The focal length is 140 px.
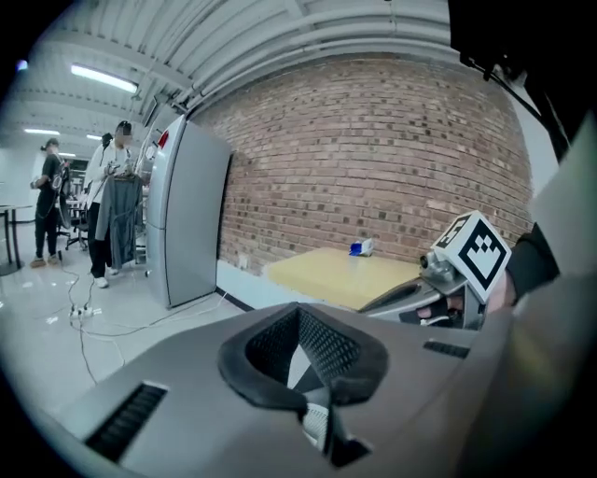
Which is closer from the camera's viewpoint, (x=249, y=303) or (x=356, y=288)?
(x=356, y=288)

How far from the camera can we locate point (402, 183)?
2.251 ft

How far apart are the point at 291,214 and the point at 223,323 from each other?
37.10 inches

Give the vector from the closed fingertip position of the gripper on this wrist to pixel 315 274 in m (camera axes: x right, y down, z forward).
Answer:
(0.037, 0.042, 0.224)

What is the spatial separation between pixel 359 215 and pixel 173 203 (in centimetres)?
128.3

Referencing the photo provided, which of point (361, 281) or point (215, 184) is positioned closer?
point (361, 281)

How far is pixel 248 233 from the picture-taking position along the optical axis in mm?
1168

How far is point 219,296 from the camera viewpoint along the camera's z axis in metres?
1.273

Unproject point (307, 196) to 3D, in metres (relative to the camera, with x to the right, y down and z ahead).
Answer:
(0.070, -0.270, 0.938)

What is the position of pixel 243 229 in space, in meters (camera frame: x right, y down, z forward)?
(-0.467, -0.060, 1.191)

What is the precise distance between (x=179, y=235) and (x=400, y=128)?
1.742 m

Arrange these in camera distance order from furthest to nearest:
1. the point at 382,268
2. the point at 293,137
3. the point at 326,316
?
the point at 293,137
the point at 382,268
the point at 326,316

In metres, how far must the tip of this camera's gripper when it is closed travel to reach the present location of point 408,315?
0.112

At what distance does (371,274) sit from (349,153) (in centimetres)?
77.9

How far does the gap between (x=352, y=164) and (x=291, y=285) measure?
833 millimetres

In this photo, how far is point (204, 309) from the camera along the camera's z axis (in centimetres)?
102.0

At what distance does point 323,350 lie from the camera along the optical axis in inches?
2.89

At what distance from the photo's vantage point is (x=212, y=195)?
1121mm

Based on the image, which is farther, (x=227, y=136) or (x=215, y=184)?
(x=227, y=136)

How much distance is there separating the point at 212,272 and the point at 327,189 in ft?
4.269

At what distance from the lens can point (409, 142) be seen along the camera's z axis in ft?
2.091

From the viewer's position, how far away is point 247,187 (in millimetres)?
1160

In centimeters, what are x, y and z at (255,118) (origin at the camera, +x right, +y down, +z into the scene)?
(-41.4, -116.6, 112.0)

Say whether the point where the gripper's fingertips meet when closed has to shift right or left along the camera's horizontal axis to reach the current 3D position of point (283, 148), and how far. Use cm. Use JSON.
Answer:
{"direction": "left", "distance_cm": 11.8}

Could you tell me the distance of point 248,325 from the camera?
0.243 feet

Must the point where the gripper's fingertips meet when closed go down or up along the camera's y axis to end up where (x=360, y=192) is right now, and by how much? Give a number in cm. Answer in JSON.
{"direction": "up", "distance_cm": 31.7}

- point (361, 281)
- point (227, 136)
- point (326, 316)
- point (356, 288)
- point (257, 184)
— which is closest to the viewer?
point (326, 316)
